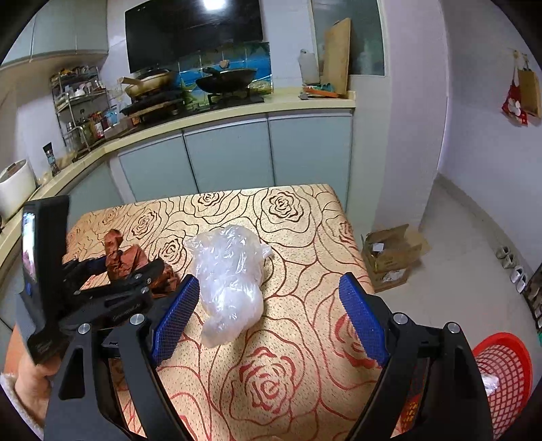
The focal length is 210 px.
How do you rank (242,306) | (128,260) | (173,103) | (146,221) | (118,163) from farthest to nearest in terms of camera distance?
(173,103)
(118,163)
(146,221)
(128,260)
(242,306)

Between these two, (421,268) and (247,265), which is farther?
(421,268)

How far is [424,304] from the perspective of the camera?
29.85 inches

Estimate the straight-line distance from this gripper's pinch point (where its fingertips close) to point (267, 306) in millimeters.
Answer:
86

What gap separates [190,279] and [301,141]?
85.6cm

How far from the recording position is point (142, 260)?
188 millimetres

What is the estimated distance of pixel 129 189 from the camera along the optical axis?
0.89 metres

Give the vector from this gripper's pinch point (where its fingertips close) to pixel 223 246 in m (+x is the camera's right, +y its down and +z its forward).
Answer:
(-0.040, -0.017, 0.046)

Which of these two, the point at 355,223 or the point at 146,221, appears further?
the point at 355,223

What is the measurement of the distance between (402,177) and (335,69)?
565 millimetres

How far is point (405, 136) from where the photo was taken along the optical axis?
0.58 meters

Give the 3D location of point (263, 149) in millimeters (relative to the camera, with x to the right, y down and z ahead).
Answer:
(-27, -312, 858)

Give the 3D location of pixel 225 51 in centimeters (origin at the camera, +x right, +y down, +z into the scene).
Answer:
(-27.2, -107.1, 95.4)

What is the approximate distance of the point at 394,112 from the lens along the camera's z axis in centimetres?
53.2

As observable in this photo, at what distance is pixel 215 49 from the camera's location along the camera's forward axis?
0.93 metres

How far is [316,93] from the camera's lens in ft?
2.62

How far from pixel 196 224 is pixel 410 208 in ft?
2.94

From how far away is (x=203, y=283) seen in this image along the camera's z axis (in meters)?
0.17

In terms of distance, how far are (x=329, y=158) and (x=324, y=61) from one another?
57.6 cm

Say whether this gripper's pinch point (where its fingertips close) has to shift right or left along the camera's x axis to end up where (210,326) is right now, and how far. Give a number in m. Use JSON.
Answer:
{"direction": "left", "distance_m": 0.042}

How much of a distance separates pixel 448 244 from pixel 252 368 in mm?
1488

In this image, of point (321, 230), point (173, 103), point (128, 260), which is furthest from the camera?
point (173, 103)

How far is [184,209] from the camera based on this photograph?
361mm

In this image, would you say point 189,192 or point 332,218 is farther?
point 189,192

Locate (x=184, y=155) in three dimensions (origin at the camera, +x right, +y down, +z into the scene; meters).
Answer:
(-0.370, -0.295, 0.828)

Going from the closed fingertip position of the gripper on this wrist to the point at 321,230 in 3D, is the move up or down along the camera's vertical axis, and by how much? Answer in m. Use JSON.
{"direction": "up", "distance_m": 0.026}

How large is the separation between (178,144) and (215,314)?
842mm
